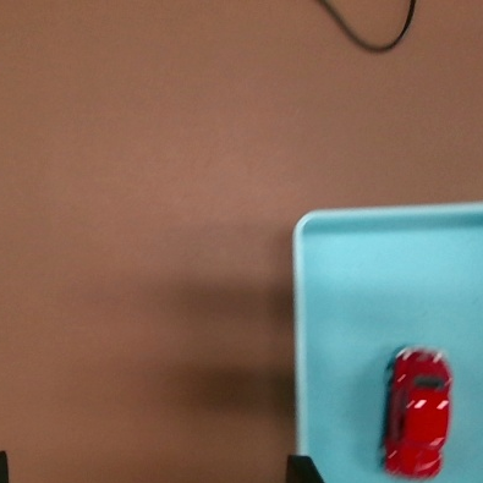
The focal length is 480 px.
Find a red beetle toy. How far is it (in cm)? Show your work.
Pixel: (420, 382)
Edge pixels: (413, 478), (424, 349)
Apparent size = √((424 - 413)² + (478 - 349)²) = 129 px
Actual size ≈ 10.5 cm
Distance from the camera = focal length × actual size / apparent size = 480 × 10.5 / 129 = 39.1 cm
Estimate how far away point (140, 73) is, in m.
0.40
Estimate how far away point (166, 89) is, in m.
0.40
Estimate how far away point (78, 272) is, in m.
0.43
